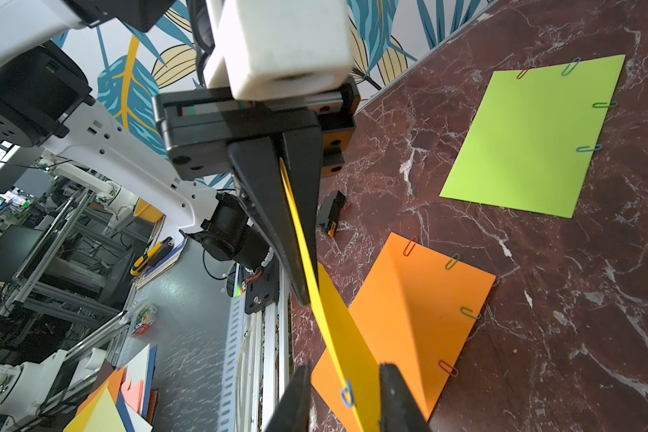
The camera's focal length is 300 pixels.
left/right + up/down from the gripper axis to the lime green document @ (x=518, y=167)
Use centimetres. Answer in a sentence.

To center the lime green document @ (x=518, y=167) on the tool axis, the gripper moves 20.9 centimetres to the right and 3.4 centimetres down.

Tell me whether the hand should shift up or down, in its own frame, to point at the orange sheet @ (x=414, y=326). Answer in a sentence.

To aim directly at the orange sheet @ (x=414, y=326), the end effector must shift, in its own frame, down.

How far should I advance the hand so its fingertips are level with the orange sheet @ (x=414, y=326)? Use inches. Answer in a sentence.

The forward offset of the orange sheet @ (x=414, y=326) from the gripper's fingertips along the gripper's axis is 7.4 inches.

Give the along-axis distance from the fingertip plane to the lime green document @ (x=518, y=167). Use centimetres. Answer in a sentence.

Measured along the approach axis, the fingertips are short of the lime green document @ (x=518, y=167) by 28.4 centimetres.

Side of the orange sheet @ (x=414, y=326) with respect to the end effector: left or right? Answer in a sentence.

To center on the orange sheet @ (x=414, y=326), the arm must translate right.

